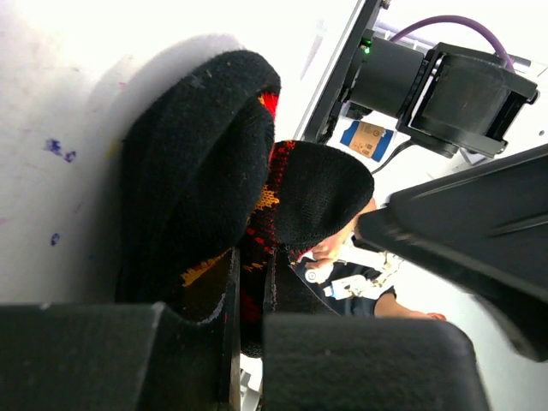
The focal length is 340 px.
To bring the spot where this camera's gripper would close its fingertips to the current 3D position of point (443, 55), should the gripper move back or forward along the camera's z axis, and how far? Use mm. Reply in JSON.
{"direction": "forward", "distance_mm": 145}

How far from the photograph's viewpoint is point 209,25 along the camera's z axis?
2.87 inches

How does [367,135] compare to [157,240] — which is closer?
[157,240]

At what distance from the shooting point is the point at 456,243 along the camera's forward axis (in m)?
0.12

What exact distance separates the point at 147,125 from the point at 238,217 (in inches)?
1.55

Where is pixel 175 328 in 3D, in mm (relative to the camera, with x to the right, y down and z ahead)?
(-11, 14, 39)

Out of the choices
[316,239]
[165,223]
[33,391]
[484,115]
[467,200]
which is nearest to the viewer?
[33,391]

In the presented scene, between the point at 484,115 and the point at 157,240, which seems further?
the point at 484,115

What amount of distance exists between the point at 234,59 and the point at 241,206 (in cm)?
3.8

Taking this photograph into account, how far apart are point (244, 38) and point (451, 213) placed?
92mm

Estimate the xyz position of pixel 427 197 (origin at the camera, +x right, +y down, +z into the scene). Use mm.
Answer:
(57, -4, 122)

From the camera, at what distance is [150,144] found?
64mm

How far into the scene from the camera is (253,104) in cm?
9.1

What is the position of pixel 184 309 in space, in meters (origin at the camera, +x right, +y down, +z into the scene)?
(-0.019, 0.022, 0.073)

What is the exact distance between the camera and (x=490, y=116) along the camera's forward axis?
0.28 metres

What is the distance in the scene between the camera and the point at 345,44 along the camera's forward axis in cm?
29.6

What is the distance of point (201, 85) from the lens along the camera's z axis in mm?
72

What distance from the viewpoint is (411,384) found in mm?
29

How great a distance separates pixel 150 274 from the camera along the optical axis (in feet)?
0.26

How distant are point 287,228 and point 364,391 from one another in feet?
0.35

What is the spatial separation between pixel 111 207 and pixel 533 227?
0.431 feet

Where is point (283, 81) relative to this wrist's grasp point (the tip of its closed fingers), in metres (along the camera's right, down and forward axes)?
(0.011, -0.078, 0.011)

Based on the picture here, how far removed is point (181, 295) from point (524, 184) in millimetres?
121

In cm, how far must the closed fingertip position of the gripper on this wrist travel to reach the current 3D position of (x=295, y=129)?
13.1

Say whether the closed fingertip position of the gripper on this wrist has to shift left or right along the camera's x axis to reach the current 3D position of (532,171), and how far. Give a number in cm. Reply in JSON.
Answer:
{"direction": "right", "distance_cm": 9.8}

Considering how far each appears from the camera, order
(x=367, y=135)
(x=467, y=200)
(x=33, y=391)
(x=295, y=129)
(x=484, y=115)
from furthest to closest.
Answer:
(x=367, y=135), (x=484, y=115), (x=295, y=129), (x=467, y=200), (x=33, y=391)

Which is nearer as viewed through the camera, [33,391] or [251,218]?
[33,391]
